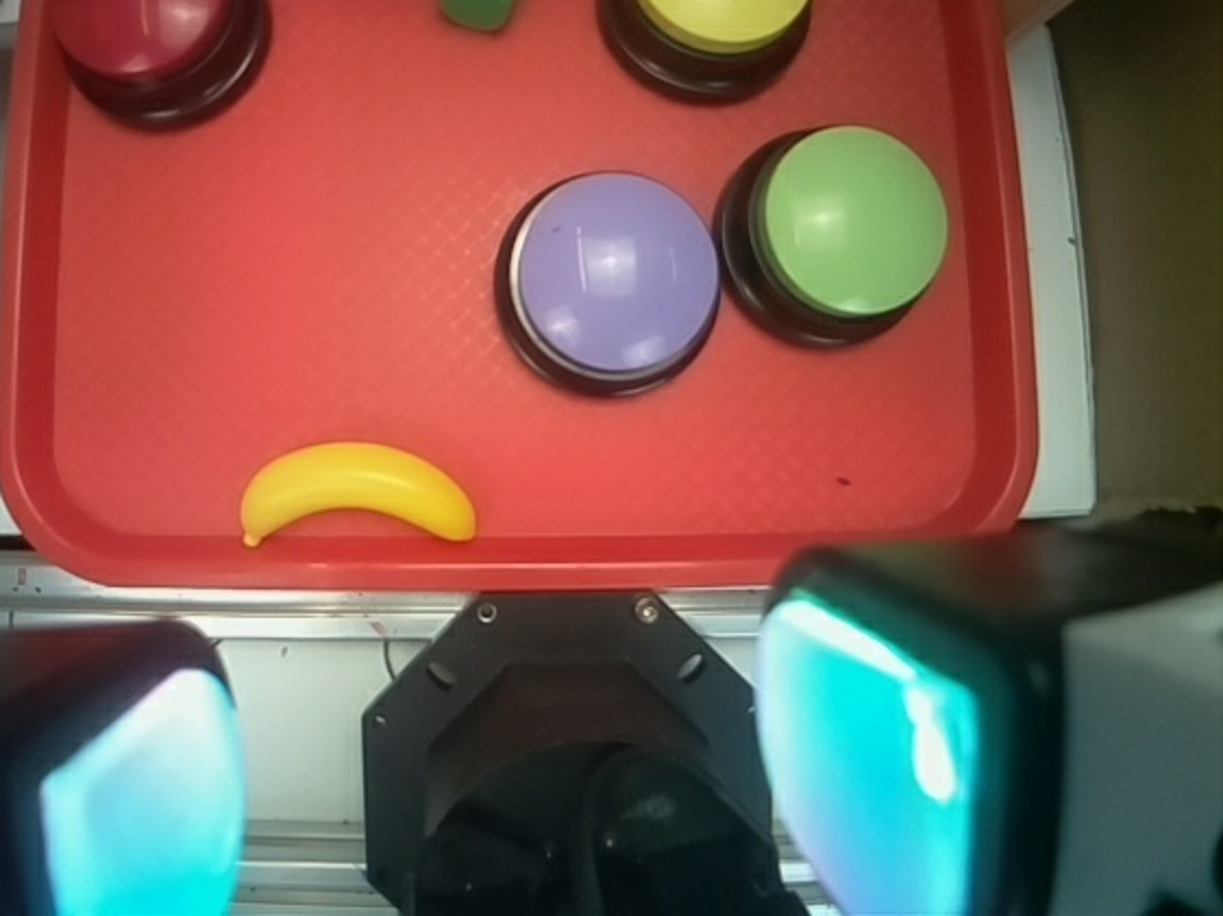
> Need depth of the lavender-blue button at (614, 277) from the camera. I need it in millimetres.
250 millimetres
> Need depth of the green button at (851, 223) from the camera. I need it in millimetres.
253 millimetres
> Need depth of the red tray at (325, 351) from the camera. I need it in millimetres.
281 millimetres
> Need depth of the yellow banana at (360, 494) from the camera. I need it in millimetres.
258 millimetres
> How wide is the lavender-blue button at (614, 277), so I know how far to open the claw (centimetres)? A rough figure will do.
8 centimetres
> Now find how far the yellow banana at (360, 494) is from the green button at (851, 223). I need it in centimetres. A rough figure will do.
20 centimetres
